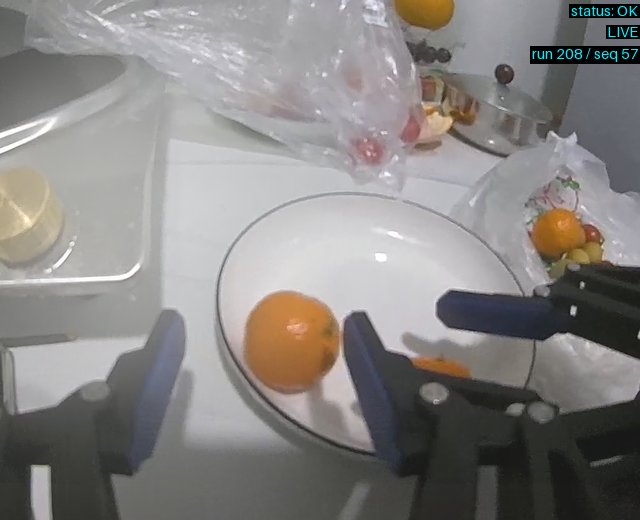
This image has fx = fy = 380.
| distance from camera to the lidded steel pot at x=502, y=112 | 397 millimetres |
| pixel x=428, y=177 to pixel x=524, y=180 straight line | 99 millimetres |
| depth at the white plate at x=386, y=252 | 254 millimetres |
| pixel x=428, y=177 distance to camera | 363 millimetres |
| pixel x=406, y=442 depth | 72 millimetres |
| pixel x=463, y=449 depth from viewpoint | 65 millimetres |
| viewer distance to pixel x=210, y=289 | 220 millimetres |
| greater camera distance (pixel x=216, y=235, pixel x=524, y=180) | pixel x=524, y=180 |
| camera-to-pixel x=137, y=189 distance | 156 millimetres |
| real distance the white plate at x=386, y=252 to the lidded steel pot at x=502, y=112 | 287 millimetres |
